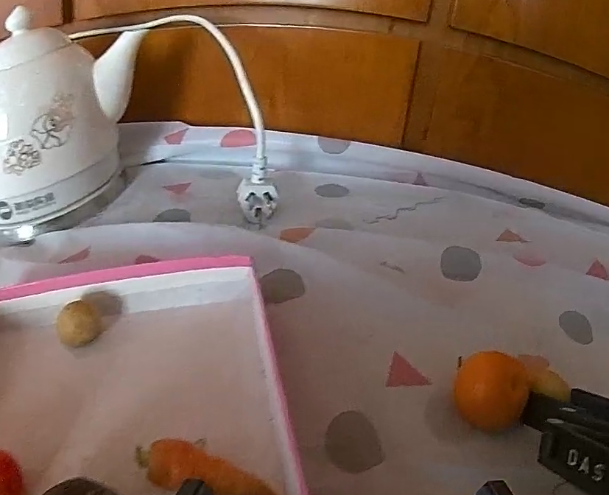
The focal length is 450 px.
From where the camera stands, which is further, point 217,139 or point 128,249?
point 217,139

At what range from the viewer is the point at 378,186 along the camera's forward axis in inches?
16.51

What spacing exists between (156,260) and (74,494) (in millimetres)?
180

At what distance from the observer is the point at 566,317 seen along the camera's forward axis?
29.4cm

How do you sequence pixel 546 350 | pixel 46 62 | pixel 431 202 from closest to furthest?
pixel 546 350
pixel 46 62
pixel 431 202

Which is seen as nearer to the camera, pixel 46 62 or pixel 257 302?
pixel 257 302

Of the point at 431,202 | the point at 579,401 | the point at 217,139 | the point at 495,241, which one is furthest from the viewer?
the point at 217,139

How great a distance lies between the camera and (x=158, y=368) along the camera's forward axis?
221 millimetres

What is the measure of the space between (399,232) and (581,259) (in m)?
0.182

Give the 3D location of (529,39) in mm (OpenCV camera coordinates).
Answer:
(208, -219, 374)

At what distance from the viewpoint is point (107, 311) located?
0.829 feet

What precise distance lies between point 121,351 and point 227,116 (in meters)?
0.303

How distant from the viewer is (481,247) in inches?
12.78

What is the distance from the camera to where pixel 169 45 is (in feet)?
1.394

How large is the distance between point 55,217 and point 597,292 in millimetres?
448

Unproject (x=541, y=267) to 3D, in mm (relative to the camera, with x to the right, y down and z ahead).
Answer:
(179, 8, 313)

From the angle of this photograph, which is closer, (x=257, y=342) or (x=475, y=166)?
(x=257, y=342)

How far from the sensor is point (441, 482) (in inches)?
6.99

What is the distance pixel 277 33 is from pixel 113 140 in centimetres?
18.2

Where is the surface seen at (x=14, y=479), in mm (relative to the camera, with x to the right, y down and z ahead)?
(-128, 88, 146)

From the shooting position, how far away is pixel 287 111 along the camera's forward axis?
0.455 meters

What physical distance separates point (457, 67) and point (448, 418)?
1.124 ft

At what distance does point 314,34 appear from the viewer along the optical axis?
411mm
